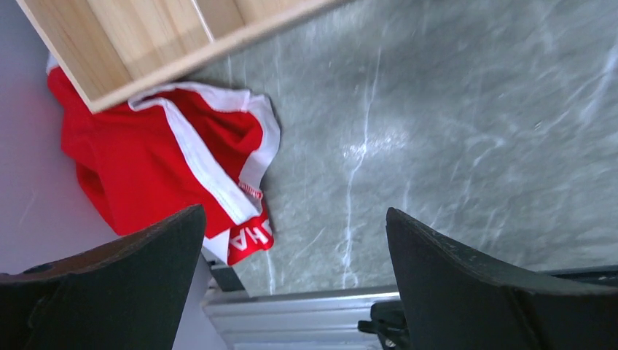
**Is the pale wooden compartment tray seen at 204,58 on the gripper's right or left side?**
left

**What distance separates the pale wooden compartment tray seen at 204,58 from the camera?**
0.182 m

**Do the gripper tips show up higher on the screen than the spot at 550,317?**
yes

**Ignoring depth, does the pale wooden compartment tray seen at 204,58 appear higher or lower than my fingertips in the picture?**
higher

